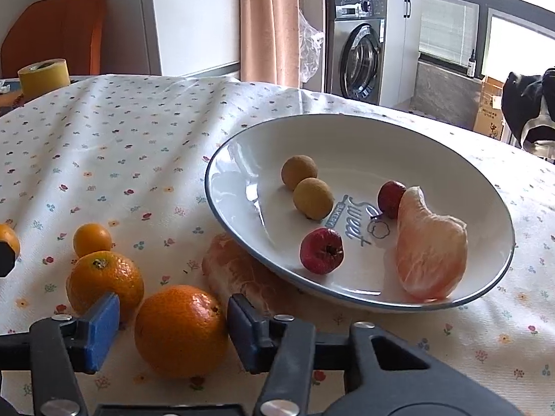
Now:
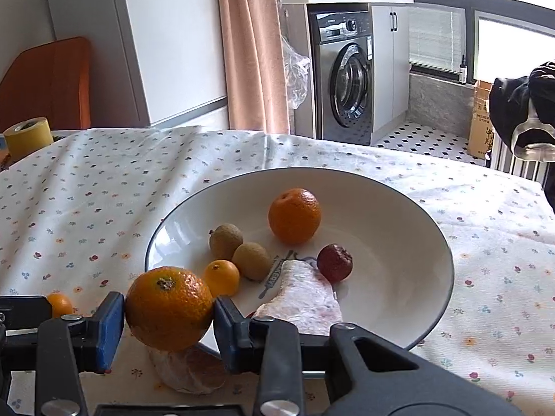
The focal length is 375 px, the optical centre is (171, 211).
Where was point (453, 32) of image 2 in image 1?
[465, 26]
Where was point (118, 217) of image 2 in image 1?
[152, 153]
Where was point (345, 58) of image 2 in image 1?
[357, 39]
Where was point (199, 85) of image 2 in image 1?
[213, 49]
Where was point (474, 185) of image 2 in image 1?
[504, 159]
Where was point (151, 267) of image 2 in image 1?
[213, 194]
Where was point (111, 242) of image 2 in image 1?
[147, 177]
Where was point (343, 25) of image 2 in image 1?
[359, 5]
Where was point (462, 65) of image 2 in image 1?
[471, 59]
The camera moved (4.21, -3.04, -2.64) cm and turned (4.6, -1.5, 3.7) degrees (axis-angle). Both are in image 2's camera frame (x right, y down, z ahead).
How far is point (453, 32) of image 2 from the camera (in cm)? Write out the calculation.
Match in image 1: (465, 26)
Lens distortion: too large to triangulate
Depth: about 177.9 cm
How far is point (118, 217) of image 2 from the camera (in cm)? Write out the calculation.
Match in image 1: (152, 153)
Lens distortion: small
With the camera's turn undone = (152, 153) rotated by (-4.6, 1.5, -3.7) degrees = (159, 185)
Disparity in x = 159 - 118 = 41 px
Pixels from centre = 159 - 171 = -12 px
Depth = (focal length * move right - pixels from centre * move ahead) / disparity = (375 * 4.21 - (-12) * (-2.64)) / 41 = (1578.75 - 31.68) / 41 = 1547.07 / 41 = 37.7 cm
